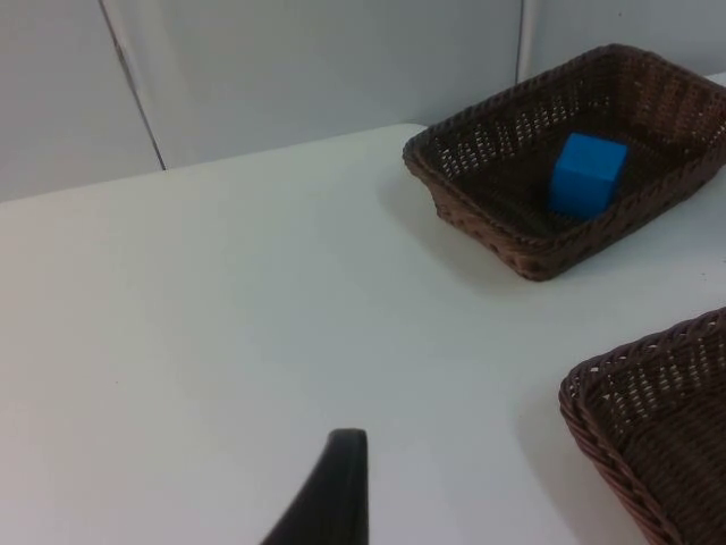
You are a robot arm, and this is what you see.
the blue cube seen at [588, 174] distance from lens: 58.3 centimeters
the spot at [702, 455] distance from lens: 46.4 centimeters
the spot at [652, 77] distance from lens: 69.0 centimeters
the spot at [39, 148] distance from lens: 70.0 centimeters
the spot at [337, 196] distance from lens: 70.0 centimeters
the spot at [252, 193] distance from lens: 71.6 centimeters
